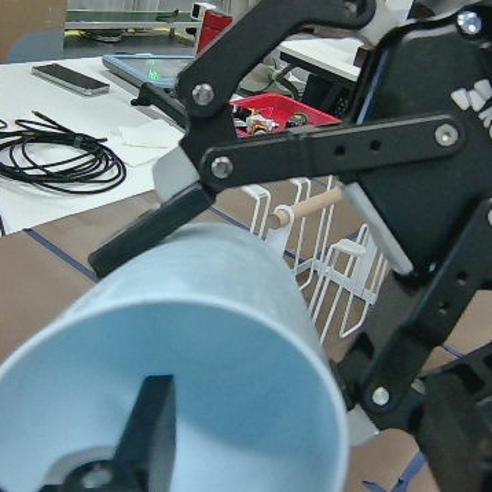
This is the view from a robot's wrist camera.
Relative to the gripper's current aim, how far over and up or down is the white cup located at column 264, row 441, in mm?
Left 11 millimetres, then down 17 millimetres

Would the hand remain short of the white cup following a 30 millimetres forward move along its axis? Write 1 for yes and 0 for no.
0

